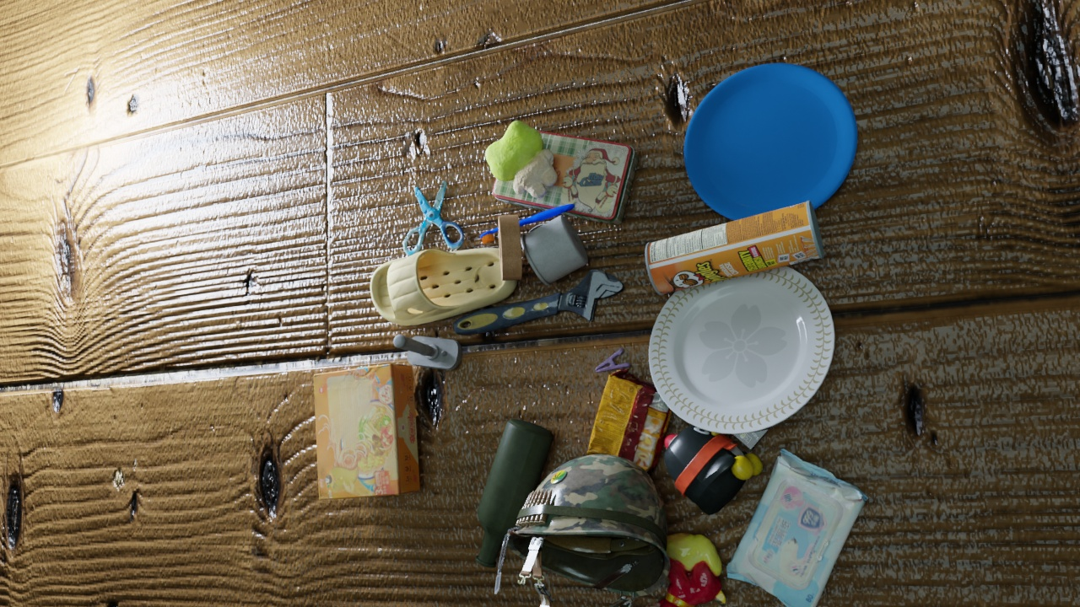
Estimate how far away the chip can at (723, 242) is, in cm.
101.6
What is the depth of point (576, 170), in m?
1.122
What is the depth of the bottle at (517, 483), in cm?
110.2
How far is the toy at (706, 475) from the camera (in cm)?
99.5
